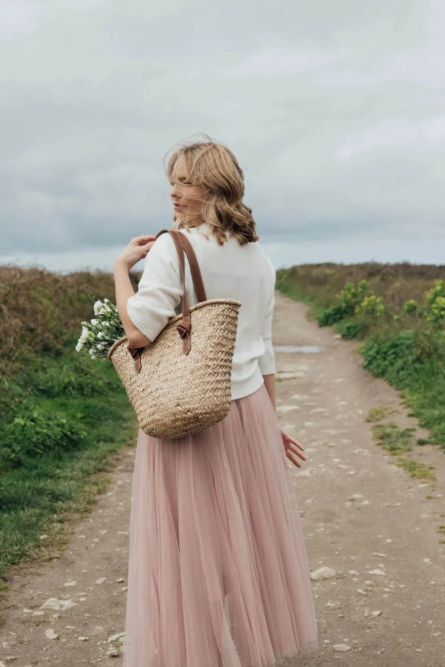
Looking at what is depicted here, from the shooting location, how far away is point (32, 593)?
4574mm

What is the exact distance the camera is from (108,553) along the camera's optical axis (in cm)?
529

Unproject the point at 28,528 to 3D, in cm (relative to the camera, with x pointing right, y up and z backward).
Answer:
(-142, -142, -549)

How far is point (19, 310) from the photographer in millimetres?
10922

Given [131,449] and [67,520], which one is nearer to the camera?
[67,520]

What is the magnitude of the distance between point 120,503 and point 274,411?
3383 mm

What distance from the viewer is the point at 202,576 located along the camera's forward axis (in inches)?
117

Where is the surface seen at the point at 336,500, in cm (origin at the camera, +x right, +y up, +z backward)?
(97, -142, -646)

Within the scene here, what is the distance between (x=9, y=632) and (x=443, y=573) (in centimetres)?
267

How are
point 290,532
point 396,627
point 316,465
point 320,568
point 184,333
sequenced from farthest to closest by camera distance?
point 316,465
point 320,568
point 396,627
point 290,532
point 184,333

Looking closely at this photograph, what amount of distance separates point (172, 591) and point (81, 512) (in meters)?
3.20

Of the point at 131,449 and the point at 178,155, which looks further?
the point at 131,449

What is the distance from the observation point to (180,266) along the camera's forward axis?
2802 millimetres

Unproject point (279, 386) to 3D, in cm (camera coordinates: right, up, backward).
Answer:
(88, -82, -1165)

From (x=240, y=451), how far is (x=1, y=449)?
4.34 meters

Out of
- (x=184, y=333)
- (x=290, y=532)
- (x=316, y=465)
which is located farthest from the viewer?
(x=316, y=465)

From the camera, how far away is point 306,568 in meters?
3.32

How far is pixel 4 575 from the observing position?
4728 mm

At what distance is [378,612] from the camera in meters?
4.35

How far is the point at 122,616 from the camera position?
4.37 m

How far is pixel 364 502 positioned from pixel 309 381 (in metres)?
5.73

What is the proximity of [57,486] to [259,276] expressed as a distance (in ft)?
13.1

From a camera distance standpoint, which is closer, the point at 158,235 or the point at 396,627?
the point at 158,235
